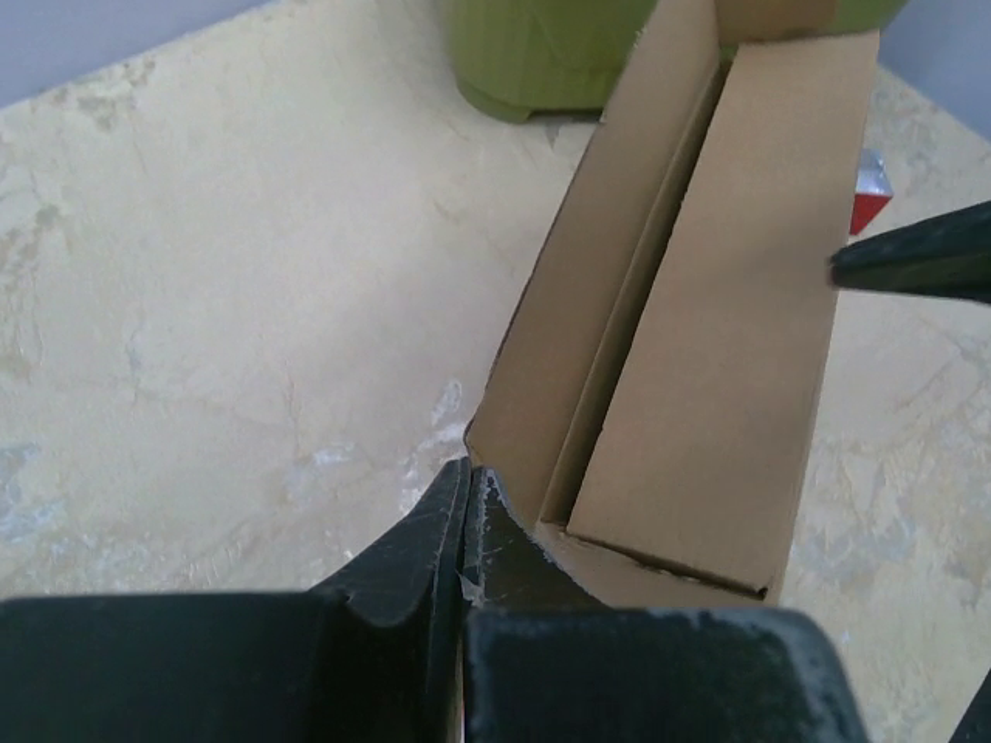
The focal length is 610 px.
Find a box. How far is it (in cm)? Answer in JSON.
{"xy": [796, 96], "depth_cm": 24.7}
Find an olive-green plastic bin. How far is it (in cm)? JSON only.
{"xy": [528, 58], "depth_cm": 41.1}
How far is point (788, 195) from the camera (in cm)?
22.3
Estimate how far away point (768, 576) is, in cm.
16.0
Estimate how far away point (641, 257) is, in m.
0.233
